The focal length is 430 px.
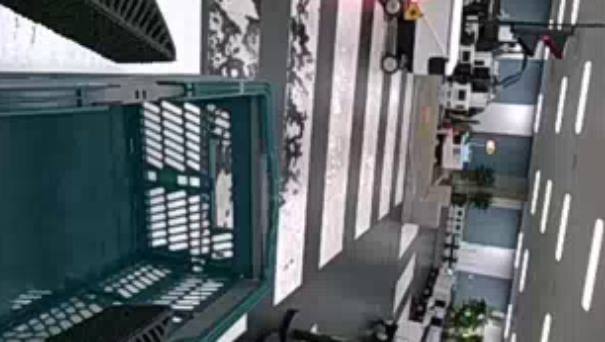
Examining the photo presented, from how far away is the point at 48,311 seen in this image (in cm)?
36.8

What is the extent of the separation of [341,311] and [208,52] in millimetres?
2953

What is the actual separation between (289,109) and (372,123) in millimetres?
1891

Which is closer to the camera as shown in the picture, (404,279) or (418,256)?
(404,279)

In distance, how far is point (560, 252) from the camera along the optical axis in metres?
7.42

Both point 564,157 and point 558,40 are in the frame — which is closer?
point 558,40

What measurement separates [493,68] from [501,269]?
7679 mm

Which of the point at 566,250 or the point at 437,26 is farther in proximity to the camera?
the point at 566,250

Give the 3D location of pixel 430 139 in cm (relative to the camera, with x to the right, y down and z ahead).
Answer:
(220.2, -54.5, 727.0)

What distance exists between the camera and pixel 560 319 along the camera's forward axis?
6.61 metres

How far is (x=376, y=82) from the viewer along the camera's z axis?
420.1 cm

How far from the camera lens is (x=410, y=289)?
851.7 centimetres

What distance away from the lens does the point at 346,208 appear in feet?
12.29

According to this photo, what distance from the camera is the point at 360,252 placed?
14.424ft

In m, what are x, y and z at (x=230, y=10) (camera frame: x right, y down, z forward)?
(-0.302, -0.680, 1.863)

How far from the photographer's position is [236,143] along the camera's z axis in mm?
399

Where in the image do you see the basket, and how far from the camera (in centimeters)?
(64, 176), 38.3 centimeters

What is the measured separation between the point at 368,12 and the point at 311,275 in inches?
88.42
